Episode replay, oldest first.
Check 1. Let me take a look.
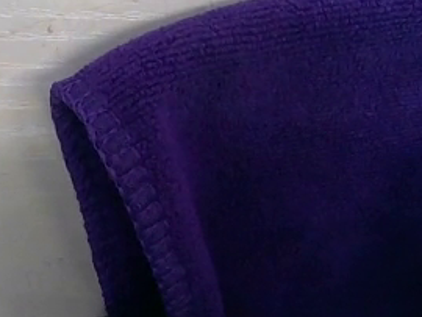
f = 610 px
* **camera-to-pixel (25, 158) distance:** 12.4 cm
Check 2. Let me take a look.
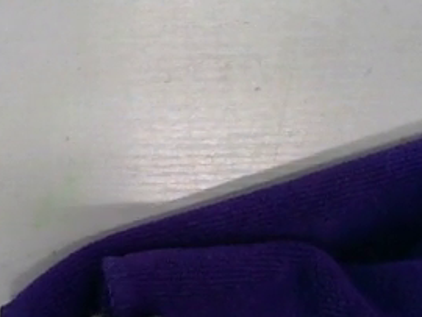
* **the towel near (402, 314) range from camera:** 16.6 cm
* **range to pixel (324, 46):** 16.4 cm
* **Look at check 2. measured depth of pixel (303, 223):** 17.0 cm
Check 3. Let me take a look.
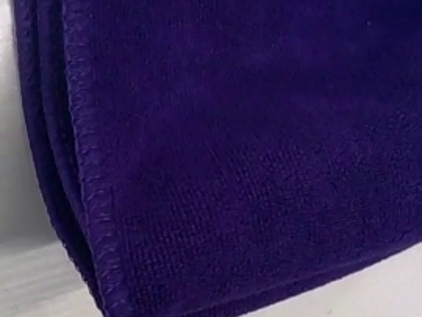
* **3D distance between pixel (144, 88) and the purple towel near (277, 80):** 4.1 cm
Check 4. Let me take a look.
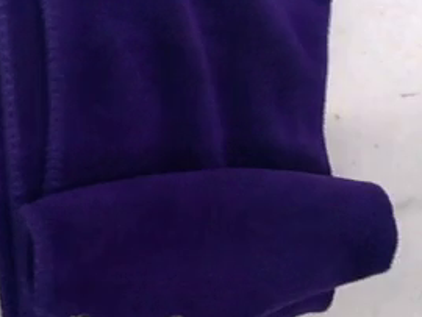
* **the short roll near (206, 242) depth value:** 21.6 cm
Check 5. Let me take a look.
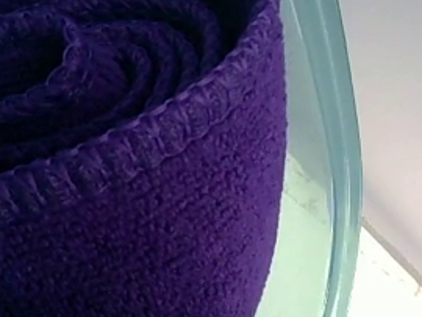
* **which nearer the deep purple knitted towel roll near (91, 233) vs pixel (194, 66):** The deep purple knitted towel roll near (91, 233)
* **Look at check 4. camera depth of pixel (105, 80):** 22.3 cm
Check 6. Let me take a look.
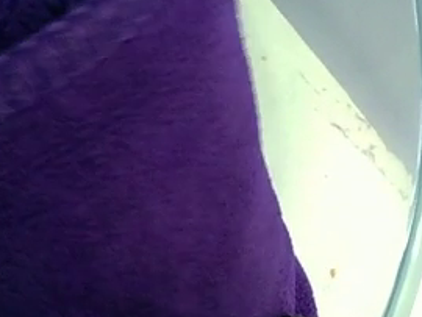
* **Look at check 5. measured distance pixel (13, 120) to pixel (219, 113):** 3.1 cm
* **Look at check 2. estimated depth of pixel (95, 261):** 15.8 cm
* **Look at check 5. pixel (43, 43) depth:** 9.3 cm
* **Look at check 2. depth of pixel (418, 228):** 17.8 cm
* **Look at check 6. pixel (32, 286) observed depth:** 7.8 cm
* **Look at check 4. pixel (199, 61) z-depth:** 23.7 cm
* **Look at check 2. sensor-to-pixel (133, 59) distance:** 15.3 cm
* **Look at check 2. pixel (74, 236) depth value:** 16.1 cm
